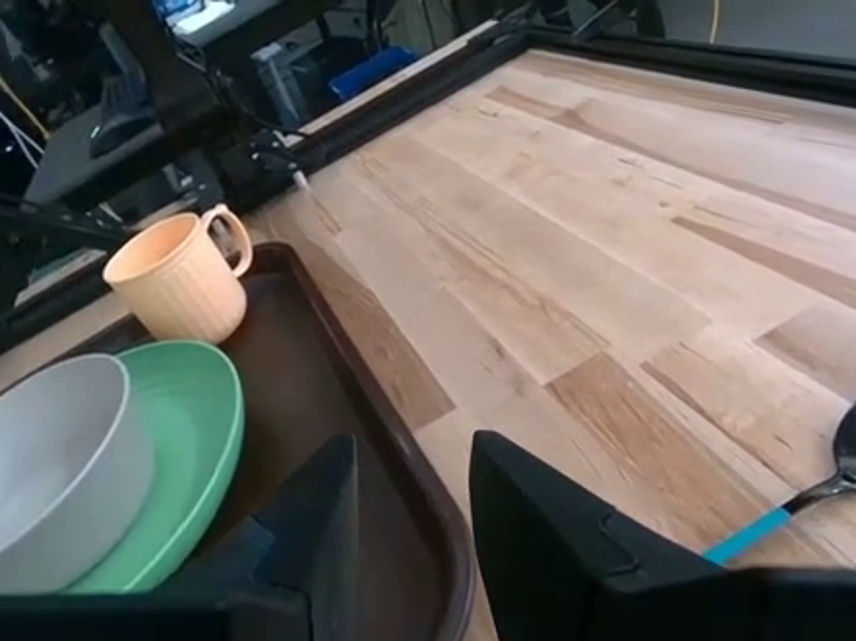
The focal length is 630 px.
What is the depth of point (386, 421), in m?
0.341
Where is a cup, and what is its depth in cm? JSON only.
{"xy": [173, 279], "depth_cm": 47.7}
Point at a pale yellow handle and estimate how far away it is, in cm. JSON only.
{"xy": [219, 212], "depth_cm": 55.2}
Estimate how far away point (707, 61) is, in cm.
50.4
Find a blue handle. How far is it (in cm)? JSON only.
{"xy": [775, 519], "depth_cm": 23.5}
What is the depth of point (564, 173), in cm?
49.1
